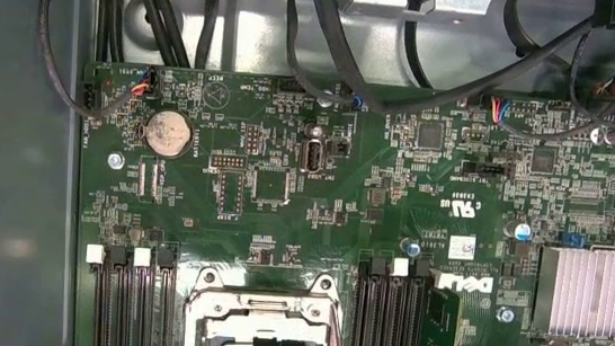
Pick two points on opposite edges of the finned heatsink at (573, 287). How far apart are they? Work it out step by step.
Actual size ≈ 4.4 cm
Opposite edges: (573, 249), (573, 336)
Apparent size = 336 - 249 = 87 px
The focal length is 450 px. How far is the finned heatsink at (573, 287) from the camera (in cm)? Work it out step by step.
Depth = focal length · actual size / apparent size = 450 · 4.4 / 87 = 22.8 cm
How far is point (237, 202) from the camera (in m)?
0.213
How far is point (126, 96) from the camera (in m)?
0.187
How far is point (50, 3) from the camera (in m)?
0.168
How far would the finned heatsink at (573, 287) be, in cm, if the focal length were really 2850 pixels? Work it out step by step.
Depth = focal length · actual size / apparent size = 2850 · 4.4 / 87 = 144.1 cm
